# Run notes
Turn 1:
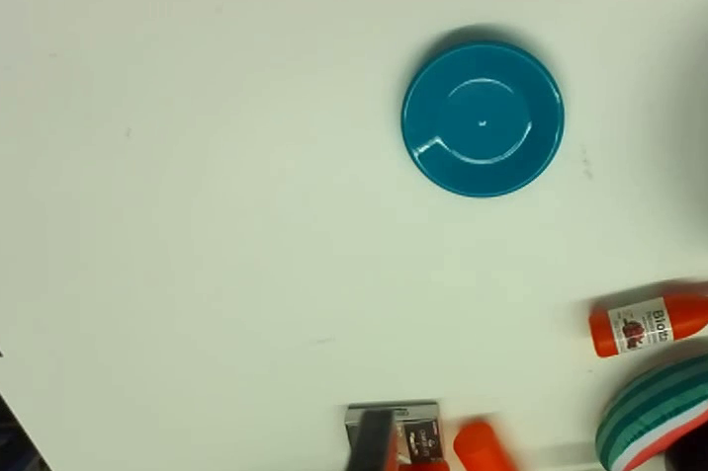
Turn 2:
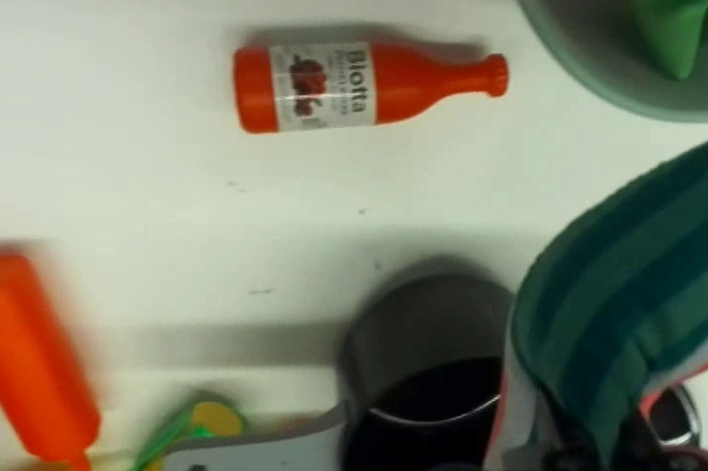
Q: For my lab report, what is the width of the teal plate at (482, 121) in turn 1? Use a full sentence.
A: Width-wise, the teal plate at (482, 121) in turn 1 comes in at 100 mm.
